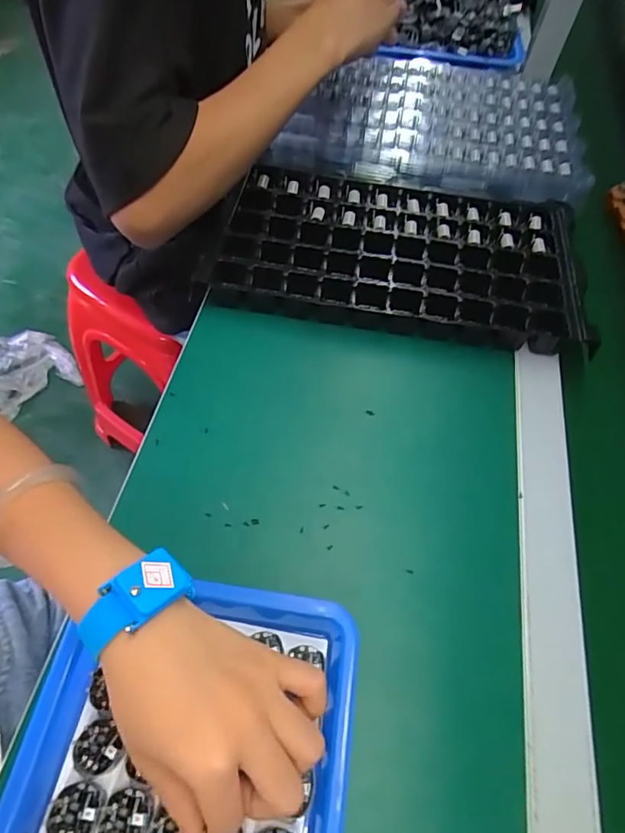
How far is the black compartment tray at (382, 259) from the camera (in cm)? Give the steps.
Opposite edges: (218, 247), (582, 291)
Real size ≈ 37.3 cm
Size in the image = √((582 − 218)² + (291 − 247)²) = 367 px
Focal length ≈ 510 px
Depth = focal length × real size / size in the image = 510 × 37.3 / 367 = 51.8 cm
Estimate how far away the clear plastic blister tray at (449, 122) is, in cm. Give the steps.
Opposite edges: (277, 135), (593, 177)
Real size ≈ 38.8 cm
Size in the image = √((593 − 277)² + (177 − 135)²) = 319 px
Depth = focal length × real size / size in the image = 510 × 38.8 / 319 = 62.0 cm
